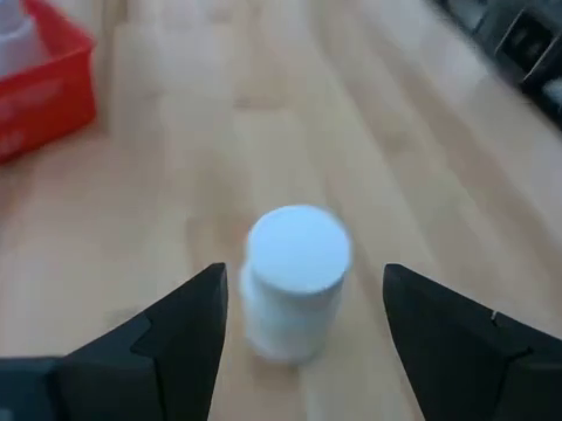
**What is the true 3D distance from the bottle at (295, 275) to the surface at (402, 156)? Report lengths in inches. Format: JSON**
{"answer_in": 6.6}

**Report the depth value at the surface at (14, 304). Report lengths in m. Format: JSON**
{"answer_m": 0.182}

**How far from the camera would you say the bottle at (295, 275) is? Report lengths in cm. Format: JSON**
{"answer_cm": 12.3}

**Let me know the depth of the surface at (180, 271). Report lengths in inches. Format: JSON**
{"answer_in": 7.8}

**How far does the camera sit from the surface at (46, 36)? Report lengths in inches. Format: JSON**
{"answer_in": 10.3}

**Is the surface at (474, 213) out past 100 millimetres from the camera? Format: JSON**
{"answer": true}

